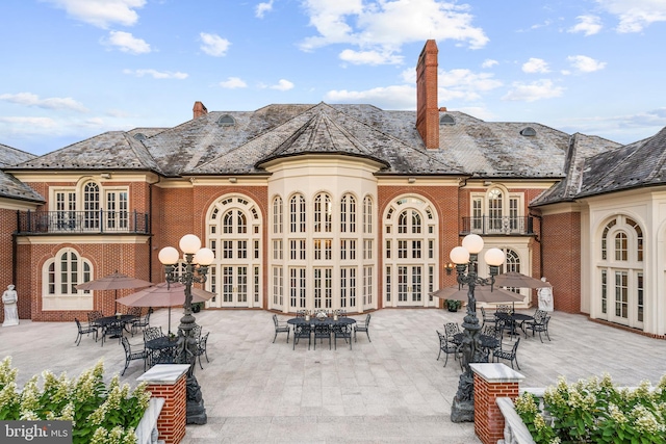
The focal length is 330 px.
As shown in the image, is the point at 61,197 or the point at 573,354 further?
the point at 61,197

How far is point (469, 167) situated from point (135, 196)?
18955 millimetres

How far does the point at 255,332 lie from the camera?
1372 cm

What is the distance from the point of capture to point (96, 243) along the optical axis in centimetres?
1614

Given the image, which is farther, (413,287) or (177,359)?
(413,287)

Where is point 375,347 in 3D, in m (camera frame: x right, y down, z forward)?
(1.51, 4.51, 11.71)

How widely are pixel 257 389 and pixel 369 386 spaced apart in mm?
2916

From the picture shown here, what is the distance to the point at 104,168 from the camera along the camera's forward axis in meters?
16.8

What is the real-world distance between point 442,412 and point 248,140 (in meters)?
18.8

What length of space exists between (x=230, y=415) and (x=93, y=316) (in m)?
10.5

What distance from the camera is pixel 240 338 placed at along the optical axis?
12.8m

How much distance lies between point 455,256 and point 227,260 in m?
14.0

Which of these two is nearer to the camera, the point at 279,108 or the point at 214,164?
the point at 214,164

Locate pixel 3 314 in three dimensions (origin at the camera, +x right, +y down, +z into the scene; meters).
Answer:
(-15.74, 4.43, 15.62)

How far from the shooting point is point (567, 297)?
17500mm

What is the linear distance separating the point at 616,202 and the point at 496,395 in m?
13.1

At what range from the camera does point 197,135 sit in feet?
72.2

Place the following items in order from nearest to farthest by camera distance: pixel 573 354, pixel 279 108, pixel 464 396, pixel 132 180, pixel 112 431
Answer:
pixel 112 431
pixel 464 396
pixel 573 354
pixel 132 180
pixel 279 108

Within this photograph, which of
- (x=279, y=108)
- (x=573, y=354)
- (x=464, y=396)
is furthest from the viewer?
(x=279, y=108)

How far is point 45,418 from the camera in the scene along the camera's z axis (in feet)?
16.0

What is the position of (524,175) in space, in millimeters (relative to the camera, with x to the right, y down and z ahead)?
(11312, -2759, 19250)

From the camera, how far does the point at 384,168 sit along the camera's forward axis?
59.1ft

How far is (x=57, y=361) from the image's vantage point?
1048 centimetres
